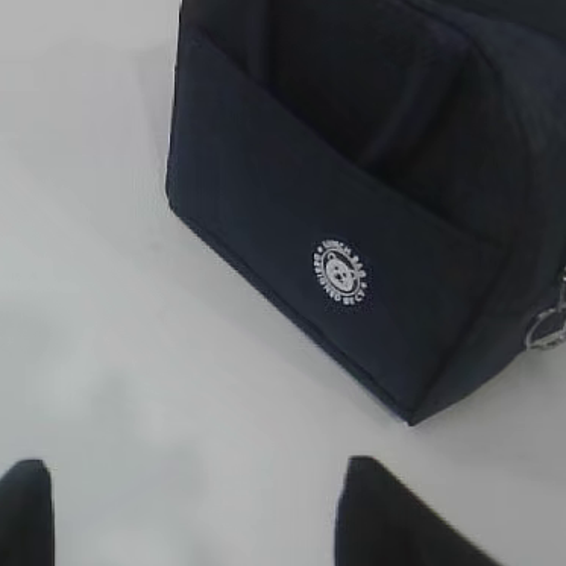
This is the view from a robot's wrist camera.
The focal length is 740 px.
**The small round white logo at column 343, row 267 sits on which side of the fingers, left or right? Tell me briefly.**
Hmm, right.

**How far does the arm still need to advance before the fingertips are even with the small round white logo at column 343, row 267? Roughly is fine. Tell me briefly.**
24 centimeters along the approach axis.

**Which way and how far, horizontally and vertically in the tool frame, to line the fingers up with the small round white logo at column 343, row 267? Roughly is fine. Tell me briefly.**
Move 8 centimeters right and 4 centimeters down.

